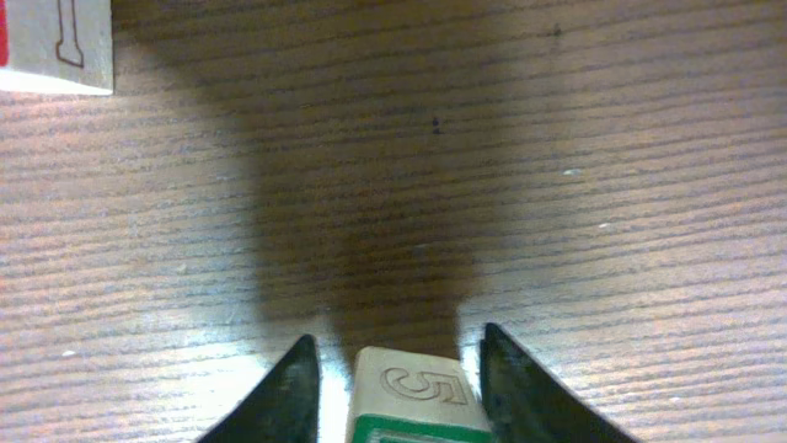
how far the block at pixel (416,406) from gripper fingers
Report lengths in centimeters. Around 1.6 cm, I'd say.
